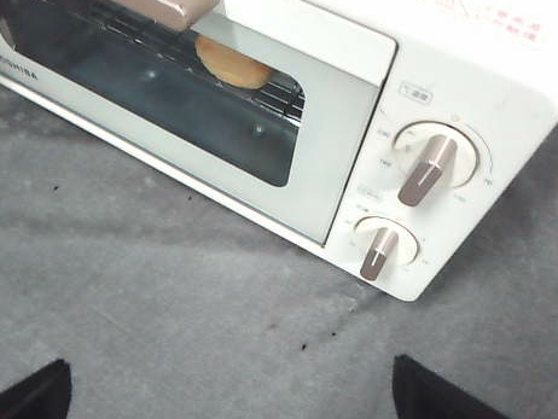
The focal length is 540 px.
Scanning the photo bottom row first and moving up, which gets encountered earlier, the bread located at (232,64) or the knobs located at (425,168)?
the knobs
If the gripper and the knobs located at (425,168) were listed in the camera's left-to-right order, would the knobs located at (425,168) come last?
yes
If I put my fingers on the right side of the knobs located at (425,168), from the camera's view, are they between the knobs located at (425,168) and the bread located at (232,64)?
no
